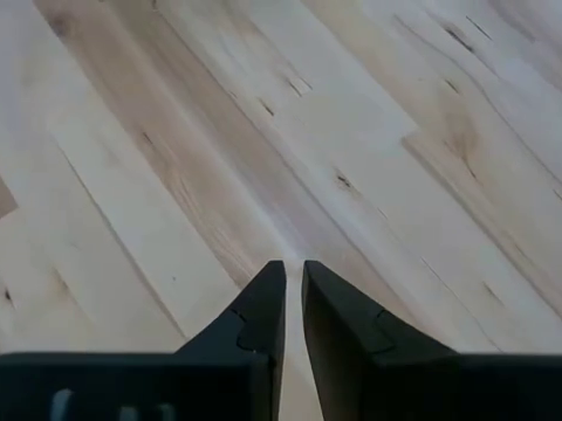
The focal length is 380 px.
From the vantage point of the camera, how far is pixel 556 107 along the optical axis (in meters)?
0.30

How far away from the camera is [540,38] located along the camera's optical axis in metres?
0.32

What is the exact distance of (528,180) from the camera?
281mm

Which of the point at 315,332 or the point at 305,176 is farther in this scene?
the point at 305,176

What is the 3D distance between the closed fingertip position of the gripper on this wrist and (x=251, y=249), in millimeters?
145

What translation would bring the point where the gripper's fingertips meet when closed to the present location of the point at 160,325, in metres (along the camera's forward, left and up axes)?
(0.125, 0.080, -0.053)

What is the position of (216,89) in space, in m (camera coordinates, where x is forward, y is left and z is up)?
(0.285, 0.049, 0.091)

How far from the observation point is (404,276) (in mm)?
254

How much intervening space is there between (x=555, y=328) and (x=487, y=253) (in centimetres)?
6.1

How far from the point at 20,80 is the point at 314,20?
0.23m

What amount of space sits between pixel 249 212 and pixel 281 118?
0.07m

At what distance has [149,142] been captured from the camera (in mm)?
269

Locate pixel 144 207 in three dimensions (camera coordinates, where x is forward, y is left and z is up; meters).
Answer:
(0.255, 0.093, 0.002)

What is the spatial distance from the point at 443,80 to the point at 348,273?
6.69 inches

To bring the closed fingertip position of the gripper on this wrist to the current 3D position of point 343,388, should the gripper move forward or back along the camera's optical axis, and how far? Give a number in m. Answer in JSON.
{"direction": "back", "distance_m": 0.033}

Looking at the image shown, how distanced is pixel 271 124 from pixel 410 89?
0.364 ft

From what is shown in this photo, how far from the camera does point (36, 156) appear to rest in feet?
0.85

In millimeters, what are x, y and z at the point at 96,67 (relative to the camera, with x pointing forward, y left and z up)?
(284, 141, 110)

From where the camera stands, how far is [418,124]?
0.29 metres

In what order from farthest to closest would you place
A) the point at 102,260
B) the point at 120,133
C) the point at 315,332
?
the point at 120,133
the point at 102,260
the point at 315,332

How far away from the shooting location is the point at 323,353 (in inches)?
3.52

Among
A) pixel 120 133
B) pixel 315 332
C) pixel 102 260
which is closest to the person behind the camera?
pixel 315 332

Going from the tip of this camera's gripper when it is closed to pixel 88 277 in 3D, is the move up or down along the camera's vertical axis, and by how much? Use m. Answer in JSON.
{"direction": "down", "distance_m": 0.024}

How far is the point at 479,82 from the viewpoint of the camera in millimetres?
302

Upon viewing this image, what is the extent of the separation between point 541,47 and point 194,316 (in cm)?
33.8

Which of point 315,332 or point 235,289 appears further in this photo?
point 235,289

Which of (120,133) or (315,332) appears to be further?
(120,133)
